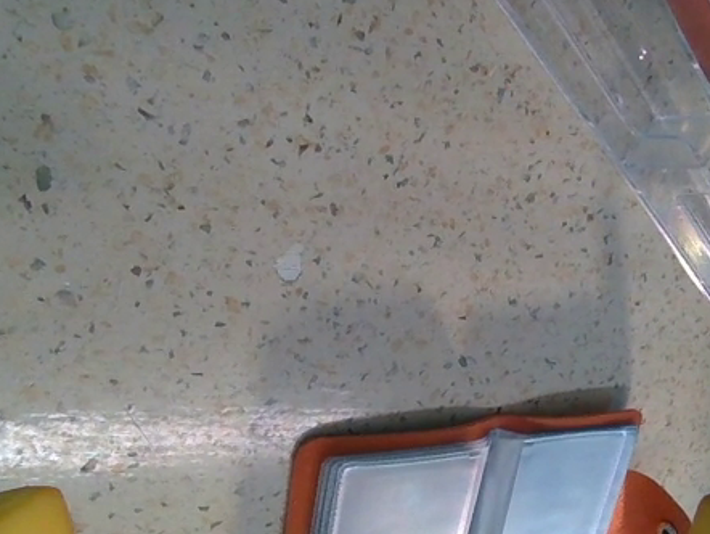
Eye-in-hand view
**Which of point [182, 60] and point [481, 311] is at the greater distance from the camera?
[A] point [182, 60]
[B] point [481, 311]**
[B]

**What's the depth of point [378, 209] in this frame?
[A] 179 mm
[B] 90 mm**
[A]

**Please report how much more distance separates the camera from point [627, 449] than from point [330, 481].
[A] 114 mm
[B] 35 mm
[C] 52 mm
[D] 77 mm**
[C]

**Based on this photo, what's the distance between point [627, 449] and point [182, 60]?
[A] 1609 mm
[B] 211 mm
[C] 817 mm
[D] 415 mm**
[B]

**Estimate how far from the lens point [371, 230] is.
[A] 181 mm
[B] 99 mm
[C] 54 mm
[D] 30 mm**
[A]

